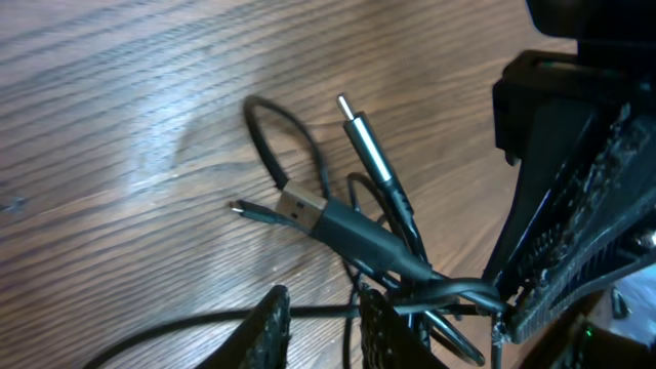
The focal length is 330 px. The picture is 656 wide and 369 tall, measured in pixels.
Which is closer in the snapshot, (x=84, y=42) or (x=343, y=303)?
(x=84, y=42)

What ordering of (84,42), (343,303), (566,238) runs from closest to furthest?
(566,238) < (84,42) < (343,303)

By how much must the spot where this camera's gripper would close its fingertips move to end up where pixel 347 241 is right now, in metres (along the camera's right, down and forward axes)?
(0.007, -0.016, 0.010)

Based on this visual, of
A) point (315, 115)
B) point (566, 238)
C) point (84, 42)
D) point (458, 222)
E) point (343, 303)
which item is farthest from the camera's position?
point (458, 222)

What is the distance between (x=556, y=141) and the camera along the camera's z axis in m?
0.12

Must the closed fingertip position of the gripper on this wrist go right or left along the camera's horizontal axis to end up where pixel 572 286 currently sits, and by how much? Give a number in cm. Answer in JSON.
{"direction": "right", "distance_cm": 8.0}

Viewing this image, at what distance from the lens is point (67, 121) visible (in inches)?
6.24

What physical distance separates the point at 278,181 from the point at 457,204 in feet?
0.64

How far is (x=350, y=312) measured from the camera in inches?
10.17

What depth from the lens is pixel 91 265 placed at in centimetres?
16.7

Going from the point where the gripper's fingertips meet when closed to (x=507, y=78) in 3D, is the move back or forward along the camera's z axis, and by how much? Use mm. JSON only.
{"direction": "forward", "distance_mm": 46}

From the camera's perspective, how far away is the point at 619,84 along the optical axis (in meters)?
0.12

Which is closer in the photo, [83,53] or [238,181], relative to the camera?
[83,53]

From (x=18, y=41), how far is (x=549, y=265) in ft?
0.75

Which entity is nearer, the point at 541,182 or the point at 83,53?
the point at 541,182

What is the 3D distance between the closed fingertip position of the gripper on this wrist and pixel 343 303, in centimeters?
17.3

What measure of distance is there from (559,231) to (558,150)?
29mm

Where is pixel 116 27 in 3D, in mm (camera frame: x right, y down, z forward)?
(-108, -80, 167)

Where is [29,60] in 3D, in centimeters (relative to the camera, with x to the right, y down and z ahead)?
(-13.6, -5.6, 15.0)

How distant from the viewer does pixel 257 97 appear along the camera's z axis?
0.21 metres

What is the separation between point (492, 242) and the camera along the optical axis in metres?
0.37

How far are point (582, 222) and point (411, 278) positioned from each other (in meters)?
0.06

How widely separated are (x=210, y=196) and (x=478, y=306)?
6.01 inches

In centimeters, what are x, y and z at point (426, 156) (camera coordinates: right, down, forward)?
(8.8, -2.6, 29.9)

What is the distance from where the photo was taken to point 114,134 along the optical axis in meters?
0.17

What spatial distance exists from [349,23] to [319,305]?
0.687ft

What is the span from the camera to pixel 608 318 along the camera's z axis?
0.52m
